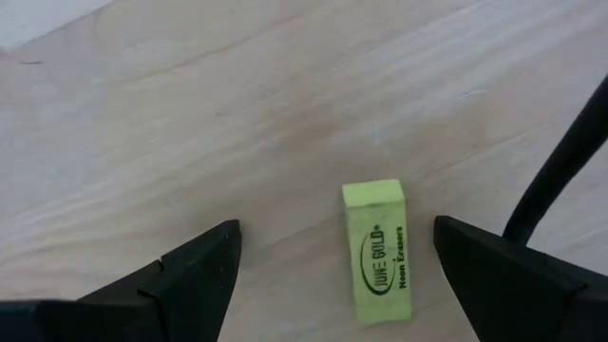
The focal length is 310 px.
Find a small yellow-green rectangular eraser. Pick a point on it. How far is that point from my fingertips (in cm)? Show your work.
Where the fingertips would meet: at (335, 227), depth ≈ 11.0 cm
Small yellow-green rectangular eraser: at (379, 249), depth ≈ 10.4 cm
Forward = object depth − fingertip depth = 10.4 − 11.0 = -0.6 cm
Right of the fingertips ≈ 1.5 cm
Down from the fingertips ≈ 0.7 cm
Straight-line distance = √(forward² + right² + down²) = √((-0.6)² + 1.5² + 0.7²) = 1.8 cm
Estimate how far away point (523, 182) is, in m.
0.109
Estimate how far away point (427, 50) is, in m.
0.100
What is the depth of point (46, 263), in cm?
10.6
